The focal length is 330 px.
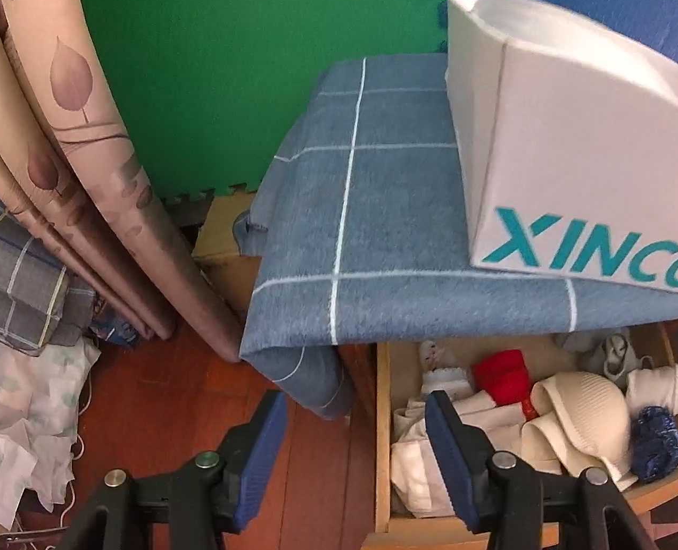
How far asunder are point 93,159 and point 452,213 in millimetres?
372

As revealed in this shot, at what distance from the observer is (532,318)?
147 mm

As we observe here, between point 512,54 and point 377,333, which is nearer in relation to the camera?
point 512,54

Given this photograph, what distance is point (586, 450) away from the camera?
0.214m

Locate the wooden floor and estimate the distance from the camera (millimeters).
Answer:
(174, 404), 676 millimeters

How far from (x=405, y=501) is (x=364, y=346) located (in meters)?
0.166

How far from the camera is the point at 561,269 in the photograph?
0.148m

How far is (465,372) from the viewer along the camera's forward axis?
0.341m

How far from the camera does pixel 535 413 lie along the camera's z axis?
0.270 metres

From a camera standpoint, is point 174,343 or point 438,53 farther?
point 174,343

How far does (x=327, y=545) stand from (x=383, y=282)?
57.0 cm

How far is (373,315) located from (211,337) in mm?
524

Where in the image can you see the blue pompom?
(655, 444)

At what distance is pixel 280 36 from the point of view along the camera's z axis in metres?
0.409

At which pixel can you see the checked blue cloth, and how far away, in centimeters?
(360,238), 18.7 centimeters

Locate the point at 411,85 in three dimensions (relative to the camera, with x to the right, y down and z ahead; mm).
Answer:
(78, -216, 319)

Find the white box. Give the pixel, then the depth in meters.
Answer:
(599,153), 0.090 meters

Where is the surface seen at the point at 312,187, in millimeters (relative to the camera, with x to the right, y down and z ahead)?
(-19, -61, 224)

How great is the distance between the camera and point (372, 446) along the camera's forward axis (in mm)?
556

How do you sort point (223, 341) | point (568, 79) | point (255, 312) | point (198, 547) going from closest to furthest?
point (198, 547), point (568, 79), point (255, 312), point (223, 341)

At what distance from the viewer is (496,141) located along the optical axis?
4.14 inches
